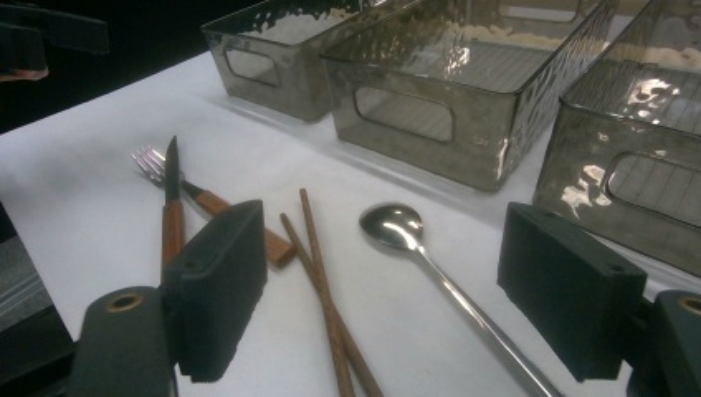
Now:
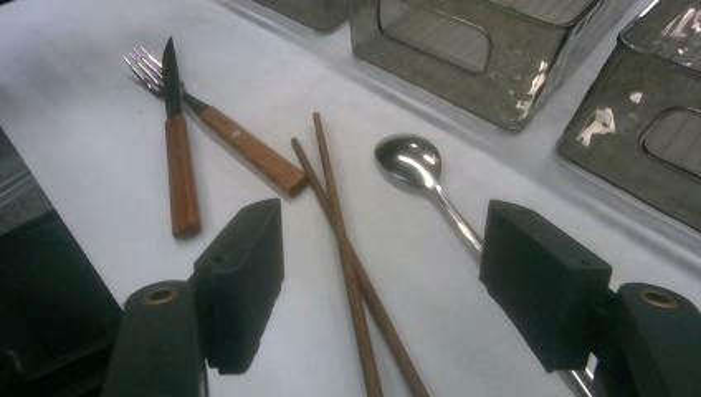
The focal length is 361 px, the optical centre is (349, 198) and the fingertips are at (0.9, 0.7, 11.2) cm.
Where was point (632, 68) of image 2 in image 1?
[577, 123]
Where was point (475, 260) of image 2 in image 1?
[463, 318]
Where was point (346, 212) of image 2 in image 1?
[331, 279]
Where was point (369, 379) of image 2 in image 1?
out of view
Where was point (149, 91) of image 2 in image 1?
[152, 182]
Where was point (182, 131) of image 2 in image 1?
[178, 214]
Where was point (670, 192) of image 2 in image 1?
[650, 236]
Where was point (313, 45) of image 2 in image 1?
[302, 133]
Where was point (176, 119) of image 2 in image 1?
[173, 204]
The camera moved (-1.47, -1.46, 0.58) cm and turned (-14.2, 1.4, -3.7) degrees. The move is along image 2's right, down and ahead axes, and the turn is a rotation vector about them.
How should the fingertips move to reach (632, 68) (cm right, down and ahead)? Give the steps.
In image 1: (577, 123)
Lens distortion: small
Corrected for the turn = (577, 123) rotated by (14.2, -1.4, 3.7) degrees = (590, 41)
Parallax in x = 590 − 632 = -42 px
Pixels from centre = 590 − 349 = 241 px
Depth = (focal length × move right − pixels from centre × move ahead) ÷ parallax = (361 × (-1.47) − 241 × 0.58) ÷ (-42) = (-530.67 − 139.78) ÷ (-42) = -670.45 ÷ (-42) = 16.0 cm
Right of the camera ≈ 12.7 cm
Down from the camera ≈ -5.8 cm
Offset = (right, down, depth) − fingertips = (12.7, -5.8, 16.0) − (0.9, 0.7, 11.2) = (11.8, -6.5, 4.8) cm
Between the fingers? no
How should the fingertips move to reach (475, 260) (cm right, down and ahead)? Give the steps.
In image 1: (463, 318)
Lens distortion: small
Corrected for the turn = (463, 318) rotated by (14.2, -1.4, 3.7) degrees = (443, 230)
Parallax in x = 443 − 475 = -32 px
Pixels from centre = 443 − 349 = 94 px
Depth = (focal length × move right − pixels from centre × move ahead) ÷ parallax = (361 × (-1.47) − 94 × 0.58) ÷ (-32) = (-530.67 − 54.52) ÷ (-32) = -585.19 ÷ (-32) = 18.3 cm
Right of the camera = (x − centre x) × depth ÷ focal length = (475 − 349) × 18.3 ÷ 361 = 6.4 cm
Down from the camera = (y − centre y) × depth ÷ focal length = (260 − 198) × 18.3 ÷ 361 = 3.1 cm
Offset = (right, down, depth) − fingertips = (6.4, 3.1, 18.3) − (0.9, 0.7, 11.2) = (5.5, 2.4, 7.1) cm
Between the fingers? no
